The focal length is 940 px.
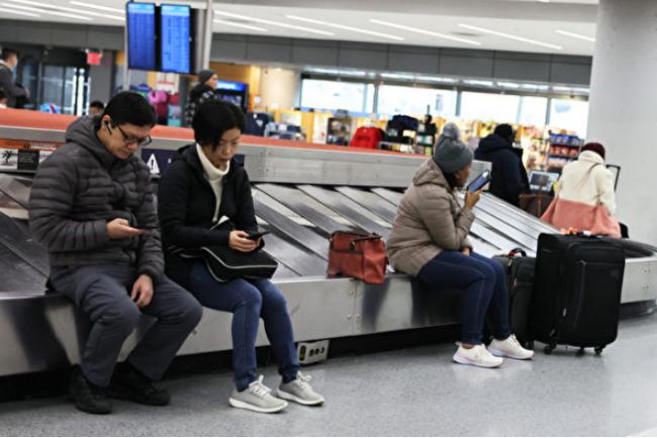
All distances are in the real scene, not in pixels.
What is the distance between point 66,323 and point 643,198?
9.74 metres

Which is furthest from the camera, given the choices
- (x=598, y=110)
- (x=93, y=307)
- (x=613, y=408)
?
(x=598, y=110)

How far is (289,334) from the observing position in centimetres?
433

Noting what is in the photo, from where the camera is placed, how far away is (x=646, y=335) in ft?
24.2

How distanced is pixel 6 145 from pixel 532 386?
10.6 ft

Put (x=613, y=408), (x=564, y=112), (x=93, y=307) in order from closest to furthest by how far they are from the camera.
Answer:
(x=93, y=307) < (x=613, y=408) < (x=564, y=112)

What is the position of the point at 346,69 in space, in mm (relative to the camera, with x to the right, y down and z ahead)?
(490, -4145, 26047)

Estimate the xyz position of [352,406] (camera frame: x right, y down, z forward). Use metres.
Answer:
(0.11, 0.89, 4.50)

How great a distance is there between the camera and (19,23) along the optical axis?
93.4ft

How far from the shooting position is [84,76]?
34531 mm

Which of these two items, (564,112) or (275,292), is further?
(564,112)

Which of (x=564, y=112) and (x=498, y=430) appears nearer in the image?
(x=498, y=430)

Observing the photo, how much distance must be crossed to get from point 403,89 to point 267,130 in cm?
713

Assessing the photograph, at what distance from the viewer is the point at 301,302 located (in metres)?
5.15

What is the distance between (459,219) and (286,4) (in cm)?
1362

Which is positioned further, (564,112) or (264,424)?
(564,112)

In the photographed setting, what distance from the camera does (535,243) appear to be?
835cm

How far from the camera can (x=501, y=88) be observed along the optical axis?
2645 centimetres

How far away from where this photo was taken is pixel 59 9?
76.9 feet

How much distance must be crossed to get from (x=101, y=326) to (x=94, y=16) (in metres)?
22.0

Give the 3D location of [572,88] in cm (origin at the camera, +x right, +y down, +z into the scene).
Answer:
(629, -336, 2422)

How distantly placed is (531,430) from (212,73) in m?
6.83

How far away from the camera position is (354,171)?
320 inches
